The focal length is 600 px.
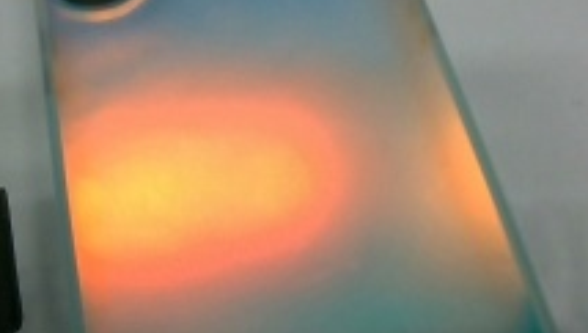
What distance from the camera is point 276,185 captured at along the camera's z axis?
3.69 inches

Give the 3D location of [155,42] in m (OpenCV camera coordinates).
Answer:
(-0.028, -0.024, 0.118)

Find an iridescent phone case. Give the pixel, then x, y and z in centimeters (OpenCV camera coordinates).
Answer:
(278,205), at (-0.3, 0.6, 9.3)

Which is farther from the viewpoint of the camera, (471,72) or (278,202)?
(471,72)

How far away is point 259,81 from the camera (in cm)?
11.6

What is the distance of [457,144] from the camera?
115 mm

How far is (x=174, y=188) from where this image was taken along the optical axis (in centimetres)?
9.6

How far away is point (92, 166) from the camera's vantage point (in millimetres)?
107

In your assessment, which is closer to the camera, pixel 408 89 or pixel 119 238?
pixel 119 238

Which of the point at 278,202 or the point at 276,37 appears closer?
the point at 278,202

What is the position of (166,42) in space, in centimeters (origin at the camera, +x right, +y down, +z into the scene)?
(-2.6, -2.4, 11.8)

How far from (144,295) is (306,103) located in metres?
0.049

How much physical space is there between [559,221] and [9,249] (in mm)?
96

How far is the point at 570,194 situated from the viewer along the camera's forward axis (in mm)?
118

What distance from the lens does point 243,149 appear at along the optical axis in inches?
4.35

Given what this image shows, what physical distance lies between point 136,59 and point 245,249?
4.9 cm

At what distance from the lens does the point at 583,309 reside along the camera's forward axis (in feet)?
0.357

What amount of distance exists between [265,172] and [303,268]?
0.018 m
